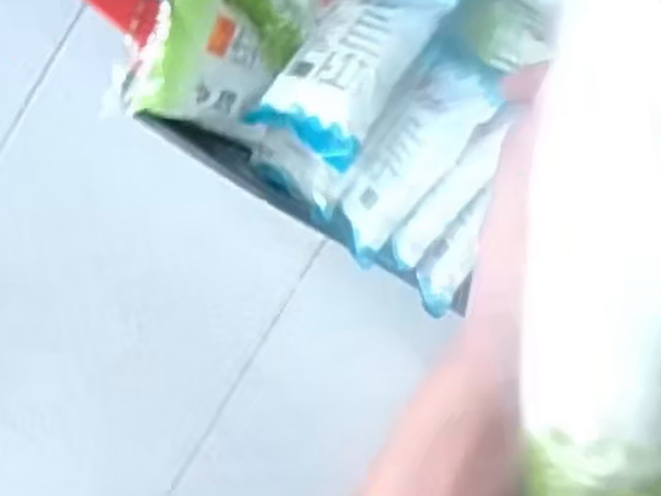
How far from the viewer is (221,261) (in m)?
1.696

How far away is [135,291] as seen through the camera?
177.1 centimetres

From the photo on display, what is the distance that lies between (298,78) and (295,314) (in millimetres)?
750

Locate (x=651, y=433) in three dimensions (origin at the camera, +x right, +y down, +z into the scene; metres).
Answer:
(0.079, 0.046, 0.210)

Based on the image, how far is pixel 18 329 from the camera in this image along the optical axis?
1831mm

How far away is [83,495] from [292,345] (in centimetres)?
53.0

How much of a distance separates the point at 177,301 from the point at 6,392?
404 millimetres

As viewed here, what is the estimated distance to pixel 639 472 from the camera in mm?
211

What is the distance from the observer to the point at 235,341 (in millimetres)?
1704

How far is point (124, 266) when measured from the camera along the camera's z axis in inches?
69.82

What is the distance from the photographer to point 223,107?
3.262ft

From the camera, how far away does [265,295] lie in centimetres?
167.4

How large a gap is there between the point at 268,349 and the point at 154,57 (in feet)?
2.818

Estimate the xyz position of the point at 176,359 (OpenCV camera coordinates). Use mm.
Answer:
(-292, 217, 1750)

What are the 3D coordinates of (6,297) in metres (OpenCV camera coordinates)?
(-0.626, 0.100, 1.824)

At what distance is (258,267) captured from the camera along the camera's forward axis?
1.670m

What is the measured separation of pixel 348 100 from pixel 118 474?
1115 mm

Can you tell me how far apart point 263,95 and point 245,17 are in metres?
0.091
